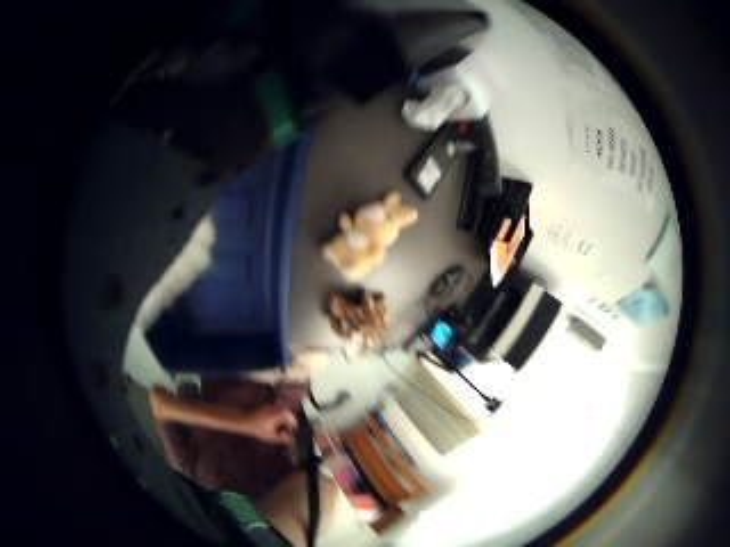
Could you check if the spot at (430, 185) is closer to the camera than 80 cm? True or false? true
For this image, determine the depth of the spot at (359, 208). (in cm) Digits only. 28.8
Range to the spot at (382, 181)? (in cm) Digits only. 29.1
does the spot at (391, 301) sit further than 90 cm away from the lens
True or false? false
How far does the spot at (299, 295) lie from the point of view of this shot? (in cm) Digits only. 29.4
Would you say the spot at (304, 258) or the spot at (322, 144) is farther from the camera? spot at (304, 258)
